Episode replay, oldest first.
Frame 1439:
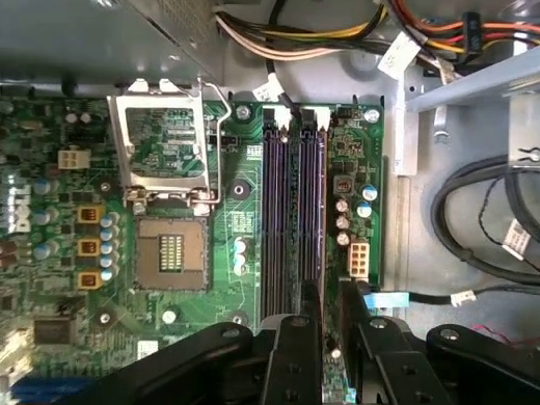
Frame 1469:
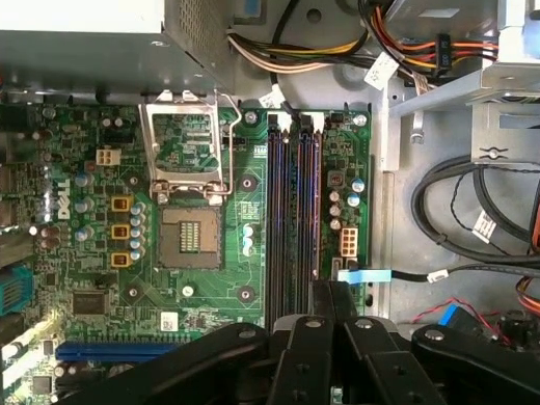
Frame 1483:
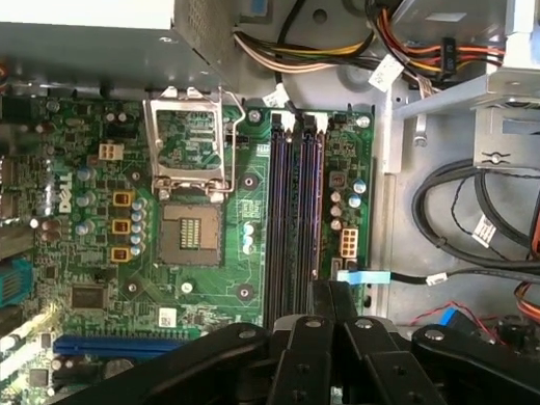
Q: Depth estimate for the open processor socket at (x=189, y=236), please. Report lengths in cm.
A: 27.2 cm
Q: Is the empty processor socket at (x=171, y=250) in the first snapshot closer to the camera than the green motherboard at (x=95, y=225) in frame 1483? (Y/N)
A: Y
